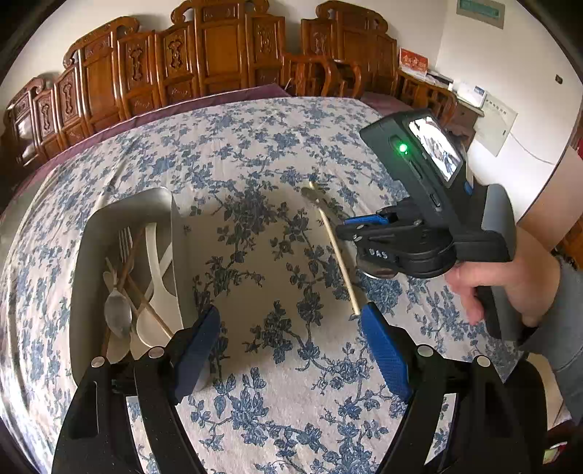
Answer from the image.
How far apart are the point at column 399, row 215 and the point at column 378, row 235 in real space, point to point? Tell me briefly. About 56 mm, straight-line.
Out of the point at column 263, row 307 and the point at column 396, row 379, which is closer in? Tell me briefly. That's the point at column 396, row 379.
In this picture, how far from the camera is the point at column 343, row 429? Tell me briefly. It's 137 mm away.
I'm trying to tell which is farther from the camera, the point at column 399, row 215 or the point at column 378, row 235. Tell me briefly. The point at column 399, row 215 is more distant.
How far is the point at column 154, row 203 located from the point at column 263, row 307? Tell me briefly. roughly 171 mm
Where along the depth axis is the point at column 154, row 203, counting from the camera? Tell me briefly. Its depth is about 220 mm.
